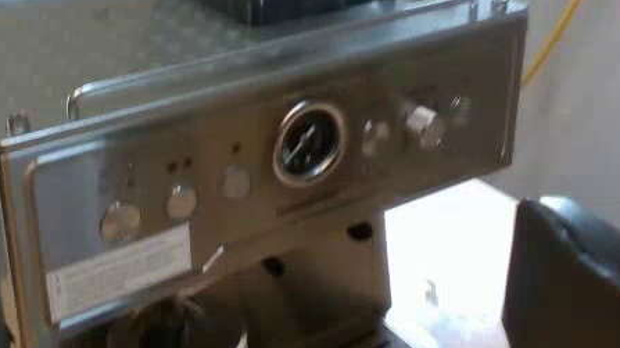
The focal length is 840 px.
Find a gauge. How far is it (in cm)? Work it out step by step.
Location: (310, 146)
Edges: (299, 185), (321, 102)
Size in pixels = √((321 - 299)² + (185 - 102)²) = 86 px
True size ≈ 4.4 cm
Depth = focal length × true size / size in pixels = 840 × 4.4 / 86 = 43.0 cm
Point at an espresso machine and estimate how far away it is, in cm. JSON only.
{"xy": [199, 112], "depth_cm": 37.0}
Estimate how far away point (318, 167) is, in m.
0.422
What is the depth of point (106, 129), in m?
0.347
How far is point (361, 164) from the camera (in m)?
0.437
